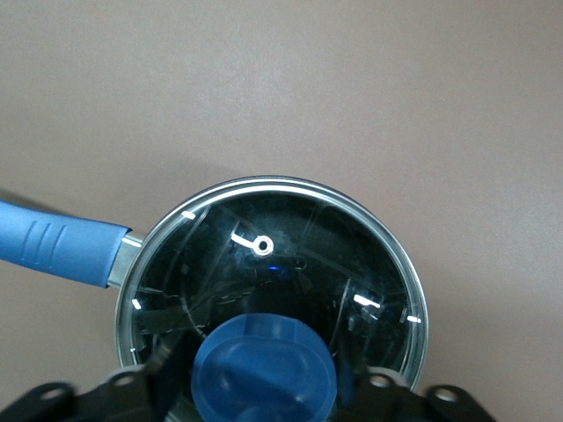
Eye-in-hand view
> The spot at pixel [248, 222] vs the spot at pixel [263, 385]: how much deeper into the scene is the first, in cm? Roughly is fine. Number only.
5
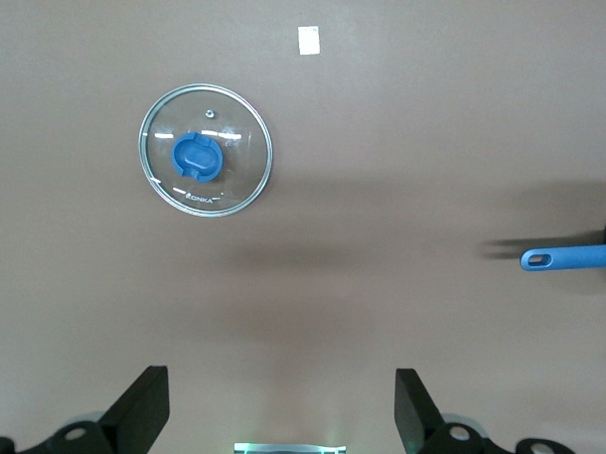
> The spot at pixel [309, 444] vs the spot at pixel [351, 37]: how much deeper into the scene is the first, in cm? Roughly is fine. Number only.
20
